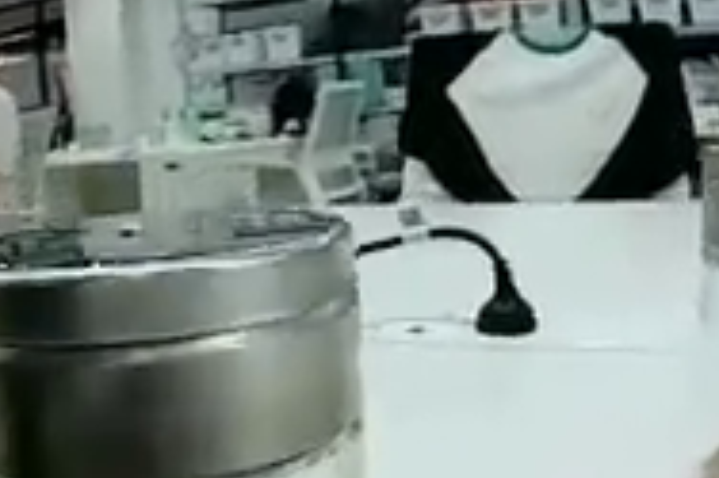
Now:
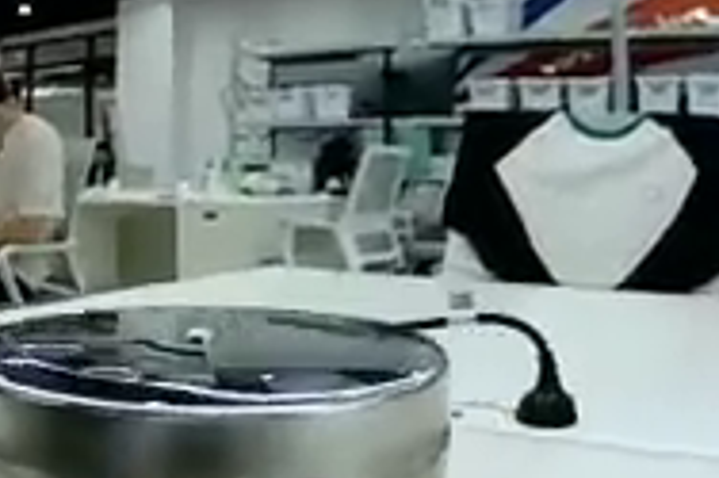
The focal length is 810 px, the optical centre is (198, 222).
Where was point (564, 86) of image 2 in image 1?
[514, 6]
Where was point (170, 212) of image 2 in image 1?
[132, 167]
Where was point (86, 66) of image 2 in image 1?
[36, 32]
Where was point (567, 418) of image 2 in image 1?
[527, 326]
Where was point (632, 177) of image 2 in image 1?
[584, 90]
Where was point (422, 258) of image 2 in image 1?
[385, 188]
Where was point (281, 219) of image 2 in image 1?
[241, 163]
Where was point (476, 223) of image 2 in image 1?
[433, 148]
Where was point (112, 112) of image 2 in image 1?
[66, 75]
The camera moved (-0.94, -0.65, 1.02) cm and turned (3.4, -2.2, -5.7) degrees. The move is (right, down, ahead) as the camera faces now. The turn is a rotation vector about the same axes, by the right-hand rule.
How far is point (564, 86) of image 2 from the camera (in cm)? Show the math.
Same point in image 1: (514, 6)
Lens distortion: too large to triangulate
Depth ≈ 460.9 cm
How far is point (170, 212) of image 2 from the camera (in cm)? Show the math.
Same point in image 1: (132, 167)
Lens distortion: small
Without the rotation = (132, 167) rotated by (-3.4, 2.2, 5.7) degrees = (167, 210)
Disparity in x = 167 - 170 = -3 px, too small to triangulate
Depth ≈ 371.7 cm
